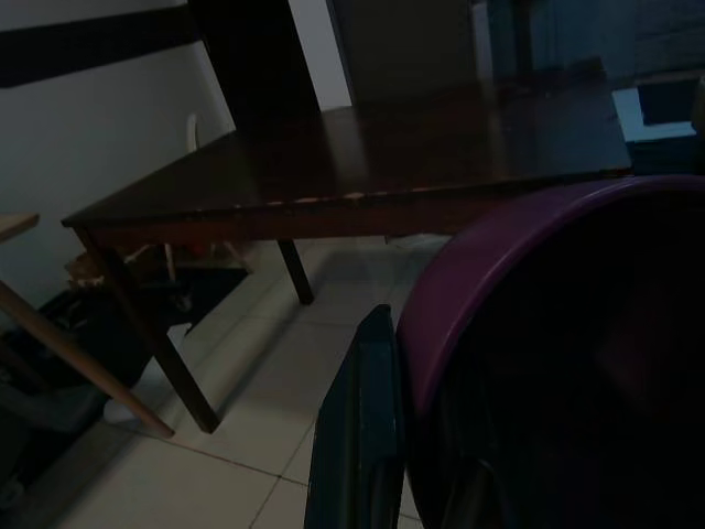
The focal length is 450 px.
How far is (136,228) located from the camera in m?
0.853

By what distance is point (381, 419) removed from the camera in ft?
0.212

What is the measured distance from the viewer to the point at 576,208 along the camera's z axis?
7.0 centimetres

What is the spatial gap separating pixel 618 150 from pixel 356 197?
0.301m

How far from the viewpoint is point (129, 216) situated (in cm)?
83.7

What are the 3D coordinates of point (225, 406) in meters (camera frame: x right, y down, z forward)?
(-0.355, 0.407, 1.260)

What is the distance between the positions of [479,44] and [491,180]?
107.1 cm

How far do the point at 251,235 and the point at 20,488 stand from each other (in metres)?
1.016

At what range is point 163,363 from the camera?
42.80 inches

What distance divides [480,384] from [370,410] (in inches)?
0.71

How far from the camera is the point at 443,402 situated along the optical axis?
0.232 feet

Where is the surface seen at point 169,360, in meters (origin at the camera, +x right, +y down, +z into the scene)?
(-0.442, 0.241, 1.084)

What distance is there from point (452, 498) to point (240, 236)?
699 mm

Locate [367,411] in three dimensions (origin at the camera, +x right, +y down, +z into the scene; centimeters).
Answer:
(0.2, 2.2, 6.5)

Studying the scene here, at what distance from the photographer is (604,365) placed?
140mm

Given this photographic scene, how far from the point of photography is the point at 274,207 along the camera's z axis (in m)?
0.644

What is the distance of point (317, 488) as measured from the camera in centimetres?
6.5
